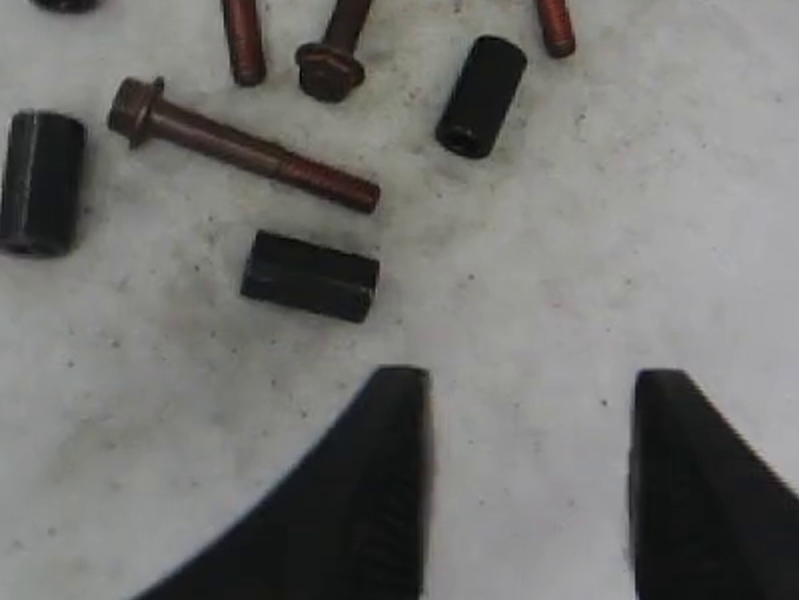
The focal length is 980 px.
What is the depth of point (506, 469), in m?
0.269
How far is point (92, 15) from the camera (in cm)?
27.5
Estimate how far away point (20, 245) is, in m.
0.241
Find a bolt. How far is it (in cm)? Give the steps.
Pixel: (246, 145)
Opposite edges: (112, 102), (346, 170)
Apparent size = sqrt((346 - 112)**2 + (170 - 102)**2) = 244 px
Real size ~ 6.4 cm
Depth = focal length * real size / apparent size = 980 * 6.4 / 244 = 25.7 cm
